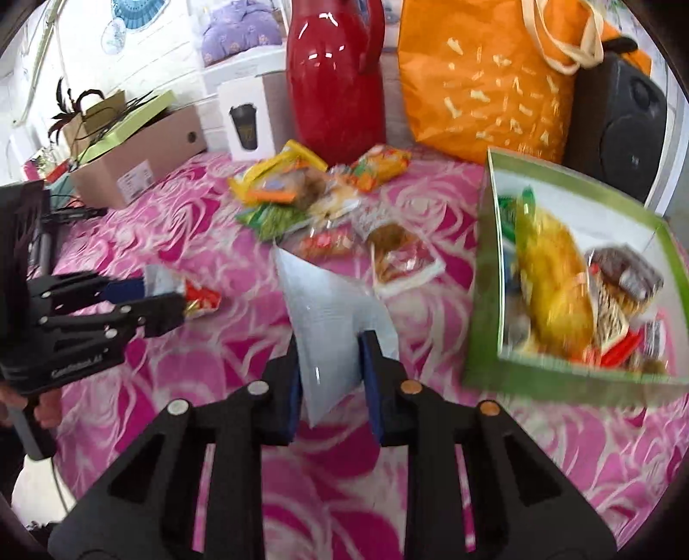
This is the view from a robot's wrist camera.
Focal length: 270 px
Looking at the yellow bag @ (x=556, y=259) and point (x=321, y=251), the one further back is point (x=321, y=251).
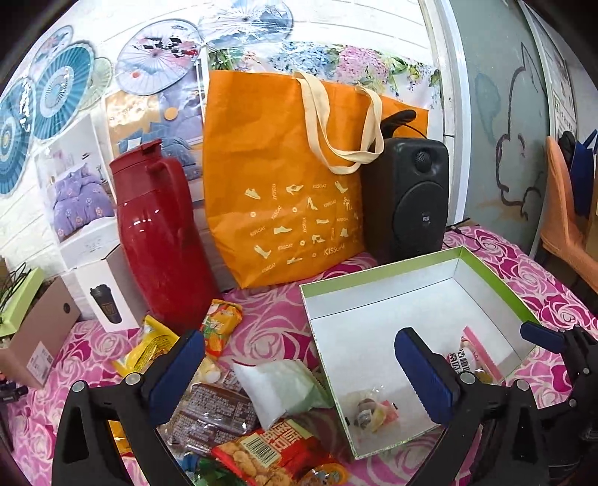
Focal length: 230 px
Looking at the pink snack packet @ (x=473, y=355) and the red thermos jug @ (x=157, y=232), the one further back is the red thermos jug.
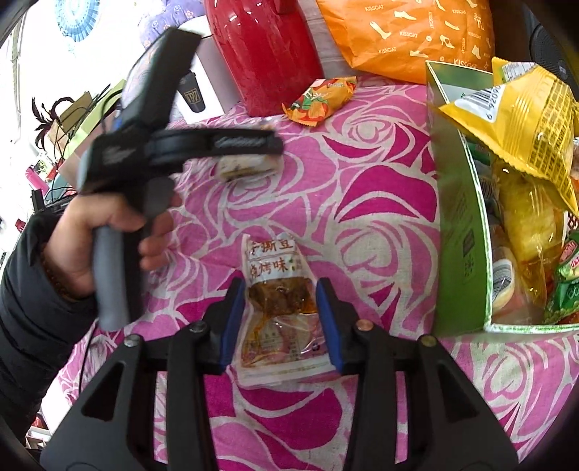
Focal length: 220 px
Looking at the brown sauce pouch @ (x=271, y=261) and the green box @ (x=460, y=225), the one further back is the brown sauce pouch.
